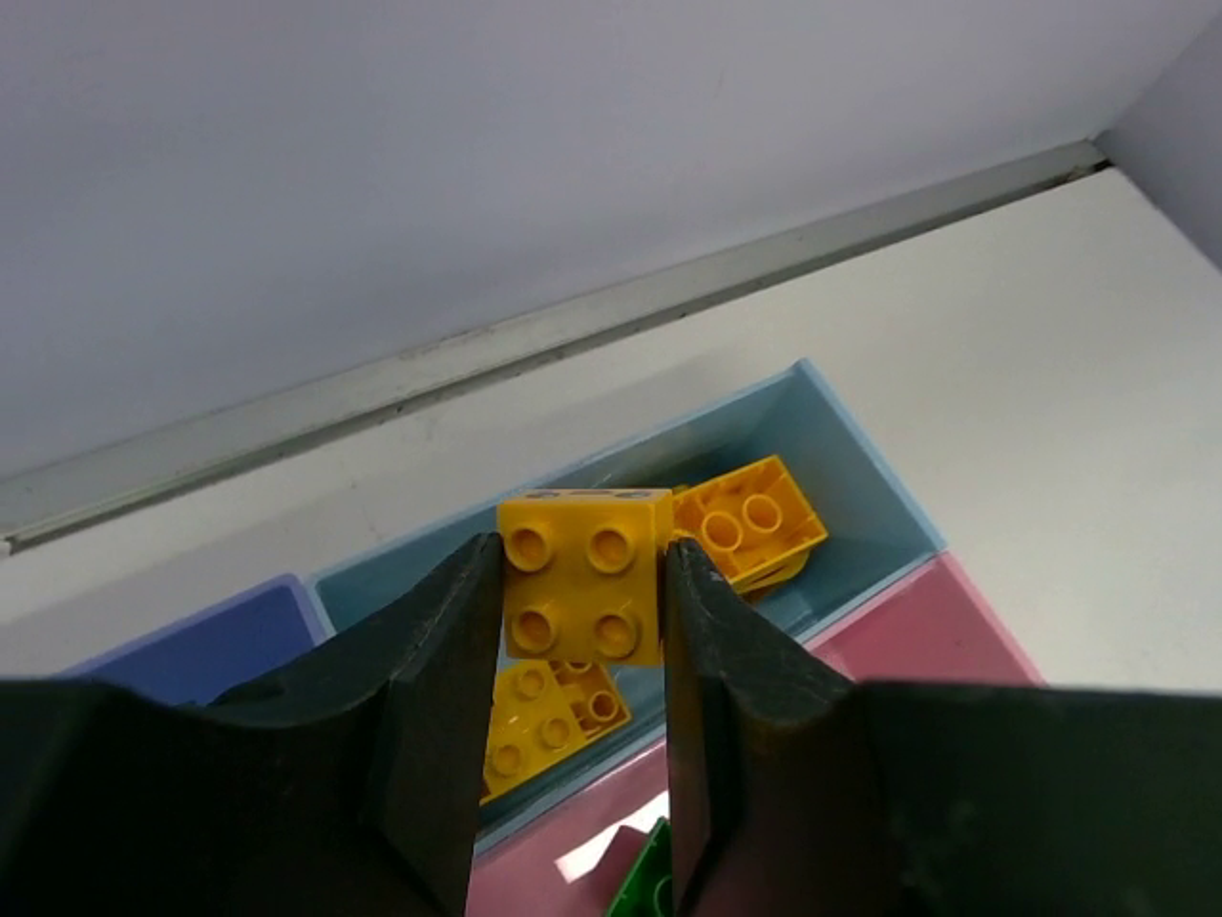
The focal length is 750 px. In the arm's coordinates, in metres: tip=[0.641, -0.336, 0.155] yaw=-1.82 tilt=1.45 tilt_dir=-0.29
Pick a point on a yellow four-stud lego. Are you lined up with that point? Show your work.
Yellow four-stud lego: pixel (587, 579)
Where the gripper would land if lowered vertically: (576, 555)
Offset right in the image ≈ 0.000 m
Offset up in the image ≈ -0.008 m
Image right, in the arm's axes = (cos(yaw), sin(yaw)) = (cos(-1.82), sin(-1.82)) = (-0.247, -0.969)
Image up, in the arm's axes = (-sin(yaw), cos(yaw)) = (0.969, -0.247)
Move = offset right × image right + offset up × image up = 0.000 × (-0.247, -0.969) + (-0.008) × (0.969, -0.247) = (-0.008, 0.002) m
Target = tip + move = (0.641, -0.336) + (-0.008, 0.002) = (0.633, -0.334) m
Length of the move = √((-0.008)² + 0.002²) = 0.008 m
Lined up (within 0.02 m)? 0.008 < 0.02, so yes
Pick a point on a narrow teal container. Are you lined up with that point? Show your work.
Narrow teal container: pixel (854, 465)
Where the gripper would land if lowered vertically: (576, 555)
Offset right in the image ≈ 0.098 m
Offset up in the image ≈ 0.061 m
Image right, in the arm's axes = (cos(yaw), sin(yaw)) = (cos(-1.82), sin(-1.82)) = (-0.247, -0.969)
Image up, in the arm's axes = (-sin(yaw), cos(yaw)) = (0.969, -0.247)
Move = offset right × image right + offset up × image up = 0.098 × (-0.247, -0.969) + 0.061 × (0.969, -0.247) = (0.035, -0.110) m
Target = tip + move = (0.641, -0.336) + (0.035, -0.110) = (0.676, -0.446) m
Length of the move = √(0.035² + (-0.110)²) = 0.115 m
Lined up (within 0.02 m)? 0.115 ≥ 0.02, so no
